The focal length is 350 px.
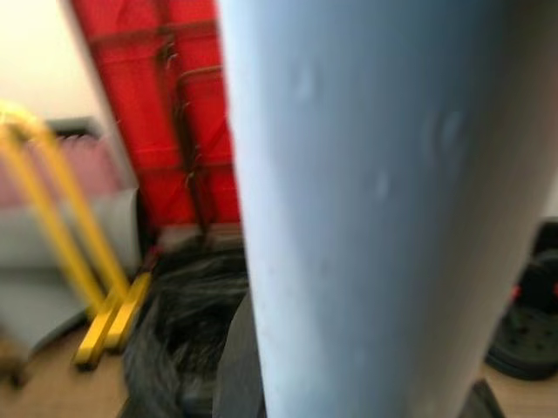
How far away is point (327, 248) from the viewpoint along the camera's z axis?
0.158ft

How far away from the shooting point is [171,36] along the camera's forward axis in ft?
2.99

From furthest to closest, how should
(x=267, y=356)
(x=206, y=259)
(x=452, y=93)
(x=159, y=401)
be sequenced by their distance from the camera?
(x=206, y=259), (x=159, y=401), (x=267, y=356), (x=452, y=93)

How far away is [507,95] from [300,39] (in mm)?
25

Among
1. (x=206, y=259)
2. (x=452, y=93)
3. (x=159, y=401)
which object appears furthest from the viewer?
(x=206, y=259)

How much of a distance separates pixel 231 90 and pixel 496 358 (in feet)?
3.30

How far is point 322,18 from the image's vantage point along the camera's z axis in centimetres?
4.0

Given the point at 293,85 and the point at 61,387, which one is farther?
the point at 61,387

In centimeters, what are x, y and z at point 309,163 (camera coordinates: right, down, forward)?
(0.4, -0.5, 4.5)

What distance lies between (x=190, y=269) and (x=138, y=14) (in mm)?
678

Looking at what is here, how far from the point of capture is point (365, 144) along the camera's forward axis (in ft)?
0.14

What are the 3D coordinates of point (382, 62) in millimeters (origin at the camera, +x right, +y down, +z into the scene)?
(12, -16, 39)

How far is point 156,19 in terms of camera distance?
0.90 meters

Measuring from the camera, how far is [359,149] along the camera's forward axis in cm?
4.2

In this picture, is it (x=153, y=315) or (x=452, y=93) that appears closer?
(x=452, y=93)

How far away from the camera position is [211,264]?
842 mm

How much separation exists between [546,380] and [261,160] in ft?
3.54

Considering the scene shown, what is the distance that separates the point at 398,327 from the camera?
5.1cm

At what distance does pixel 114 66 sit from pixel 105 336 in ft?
2.56

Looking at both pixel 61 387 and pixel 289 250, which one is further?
pixel 61 387

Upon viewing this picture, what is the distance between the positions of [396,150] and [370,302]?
0.02 metres

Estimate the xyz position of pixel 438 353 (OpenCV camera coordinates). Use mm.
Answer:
(25, 23, 55)

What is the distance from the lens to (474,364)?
0.212 feet
